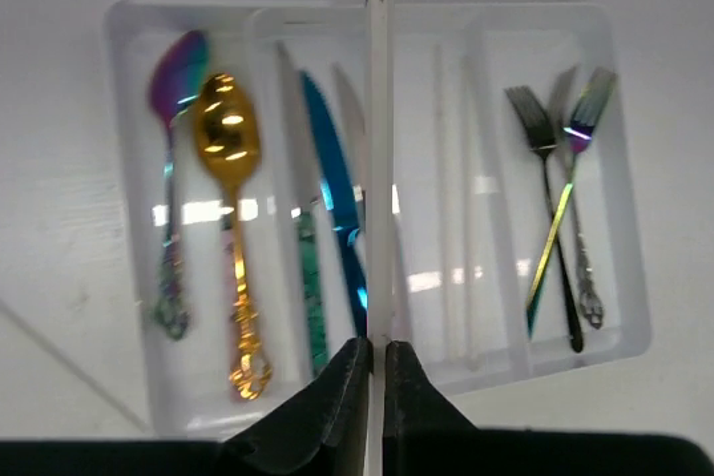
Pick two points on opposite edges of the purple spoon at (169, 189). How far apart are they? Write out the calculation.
Physical span ≈ 18.4 cm
Endpoints: (160, 325), (181, 37)
Apparent span = √((181 - 160)² + (325 - 37)²) = 289 px
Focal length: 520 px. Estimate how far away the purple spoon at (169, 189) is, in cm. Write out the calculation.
Depth = focal length · physical span / apparent span = 520 · 18.4 / 289 = 33.1 cm
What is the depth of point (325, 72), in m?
0.359
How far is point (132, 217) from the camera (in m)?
0.332
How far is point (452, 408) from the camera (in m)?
0.095
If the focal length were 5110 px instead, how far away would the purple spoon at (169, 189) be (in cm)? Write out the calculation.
Depth = focal length · physical span / apparent span = 5110 · 18.4 / 289 = 325.3 cm
